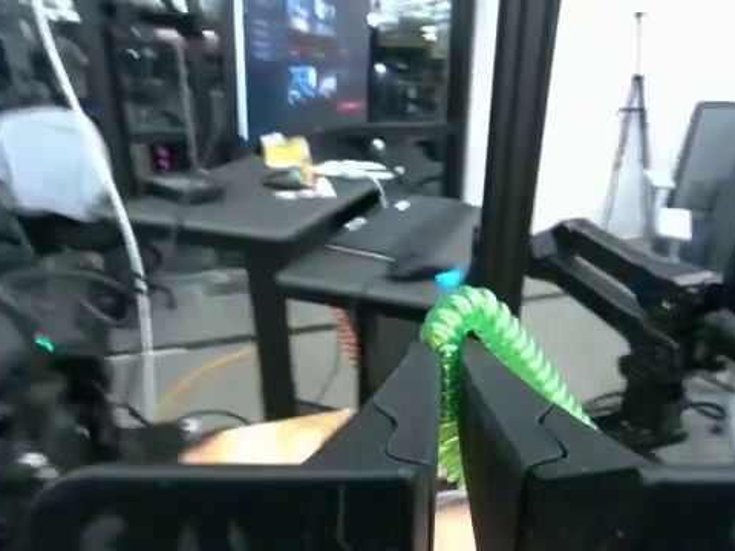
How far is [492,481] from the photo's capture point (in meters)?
0.073

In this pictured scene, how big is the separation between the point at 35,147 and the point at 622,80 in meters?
3.294

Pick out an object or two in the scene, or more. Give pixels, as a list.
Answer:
- green spring keychain (484,316)

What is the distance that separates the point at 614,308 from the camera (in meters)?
0.580

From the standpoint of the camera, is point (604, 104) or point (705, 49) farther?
point (604, 104)

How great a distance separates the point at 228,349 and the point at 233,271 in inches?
36.97

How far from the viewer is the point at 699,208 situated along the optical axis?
1967mm

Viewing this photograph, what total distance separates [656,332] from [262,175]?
944mm

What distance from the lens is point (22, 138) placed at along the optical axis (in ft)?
8.005

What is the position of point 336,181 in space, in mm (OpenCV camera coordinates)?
(-70, -218, 1160)

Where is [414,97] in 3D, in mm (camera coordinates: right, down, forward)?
(307, -1154, 3201)

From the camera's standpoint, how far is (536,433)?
6.4 cm

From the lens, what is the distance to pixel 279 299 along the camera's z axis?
0.925 m

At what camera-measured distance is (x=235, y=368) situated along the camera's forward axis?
2195 millimetres

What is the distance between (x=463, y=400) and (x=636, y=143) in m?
3.559

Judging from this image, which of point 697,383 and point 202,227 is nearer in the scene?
point 697,383

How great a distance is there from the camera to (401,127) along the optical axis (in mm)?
3241
